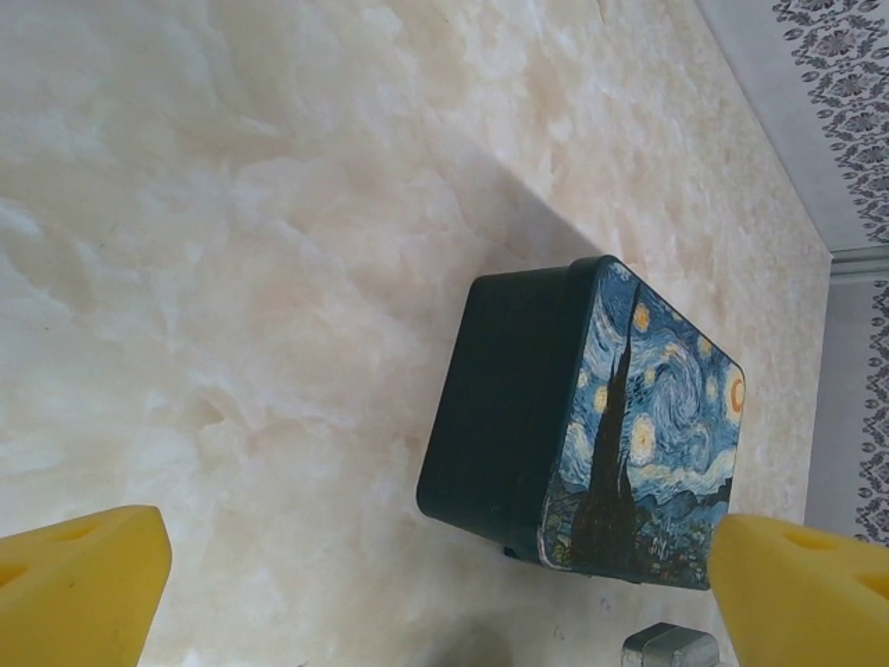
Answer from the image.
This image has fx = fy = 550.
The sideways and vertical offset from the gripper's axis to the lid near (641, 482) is 3.6 inches to the right and 3.7 inches down.
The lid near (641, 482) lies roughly 7.1 inches from the fingertips.
